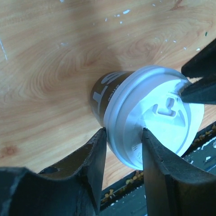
Please say if the small dark brown cup at [105, 92] is on the left or right of the tool.
left
Side of the round white lid at [156, 112] with respect to the end effector: left or right?
right
How far must you still advance to be level with the small dark brown cup at [105, 92]? Roughly is fine. Write numbers in words.
five centimetres
Estimate how far from the lens the round white lid at [156, 112] is. Roughly is fine. Write numbers in words.
fourteen centimetres
